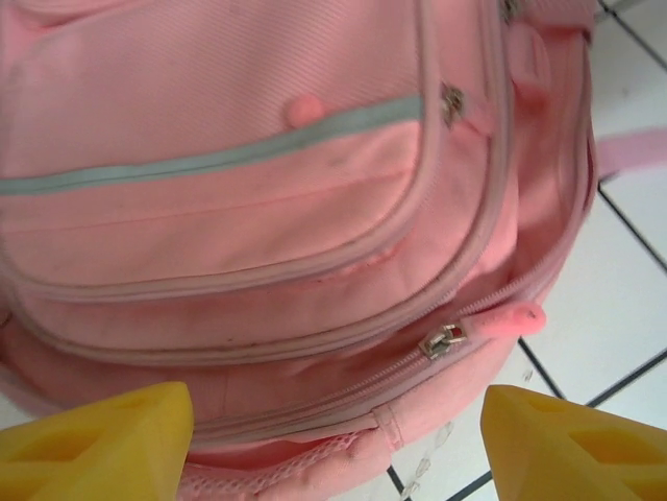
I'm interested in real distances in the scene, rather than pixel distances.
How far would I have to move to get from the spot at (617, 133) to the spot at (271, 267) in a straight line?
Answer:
Somewhere around 0.254 m.
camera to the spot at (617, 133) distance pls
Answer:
Estimated at 0.267 m.
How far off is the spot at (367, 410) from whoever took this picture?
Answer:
0.151 m or so.
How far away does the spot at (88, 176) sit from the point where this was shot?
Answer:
The spot at (88, 176) sits about 0.184 m away.
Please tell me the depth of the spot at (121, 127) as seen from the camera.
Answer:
Its depth is about 0.189 m.
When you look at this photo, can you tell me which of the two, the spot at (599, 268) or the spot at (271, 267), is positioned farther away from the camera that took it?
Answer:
That would be the spot at (599, 268).
